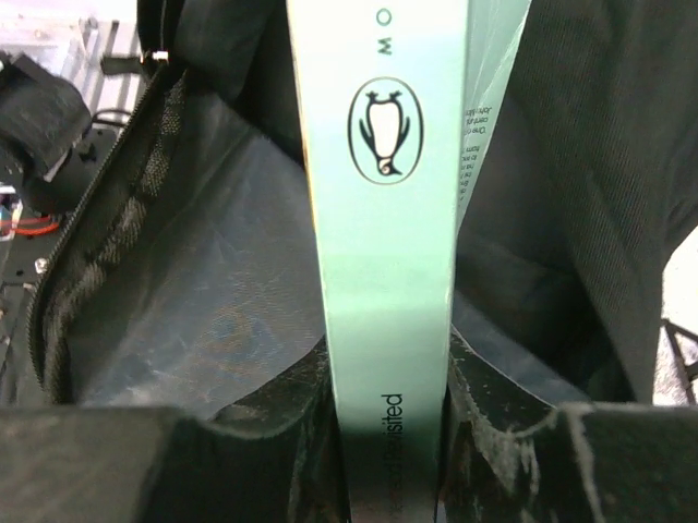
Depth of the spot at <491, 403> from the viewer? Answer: 3.0 inches
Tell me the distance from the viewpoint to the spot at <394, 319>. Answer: 3.1 inches
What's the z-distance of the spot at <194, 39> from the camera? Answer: 8.0 inches
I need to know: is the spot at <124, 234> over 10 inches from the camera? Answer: no
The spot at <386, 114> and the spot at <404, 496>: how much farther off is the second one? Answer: 1.6 inches
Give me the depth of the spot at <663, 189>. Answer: 6.7 inches
